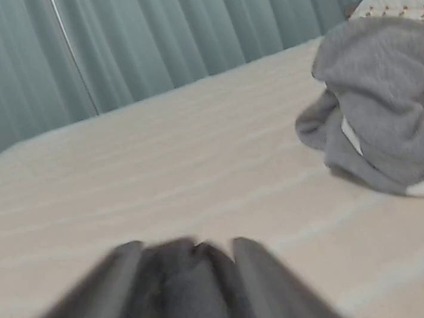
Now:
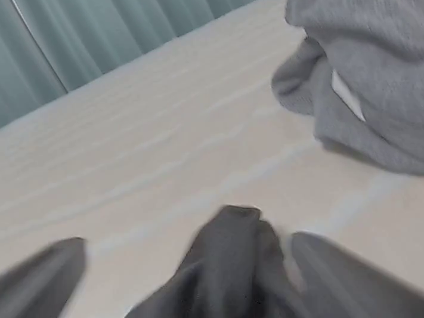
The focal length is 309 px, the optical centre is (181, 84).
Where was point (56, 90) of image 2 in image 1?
[88, 107]
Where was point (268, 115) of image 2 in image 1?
[290, 148]
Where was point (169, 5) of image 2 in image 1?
[203, 40]
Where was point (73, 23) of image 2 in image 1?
[111, 48]
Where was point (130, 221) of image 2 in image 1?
[174, 216]
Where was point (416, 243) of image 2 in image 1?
[388, 236]
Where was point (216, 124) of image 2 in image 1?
[246, 152]
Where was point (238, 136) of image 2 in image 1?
[264, 161]
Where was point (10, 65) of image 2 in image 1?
[47, 78]
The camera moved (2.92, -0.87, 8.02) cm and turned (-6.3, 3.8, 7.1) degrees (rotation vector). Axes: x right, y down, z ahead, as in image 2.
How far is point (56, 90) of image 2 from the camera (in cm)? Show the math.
Same point in image 1: (88, 107)
Lens distortion: too large to triangulate
Depth by eye ≈ 143.8 cm
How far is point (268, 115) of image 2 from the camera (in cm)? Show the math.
Same point in image 1: (290, 148)
Lens distortion: too large to triangulate
Depth by eye ≈ 29.9 cm
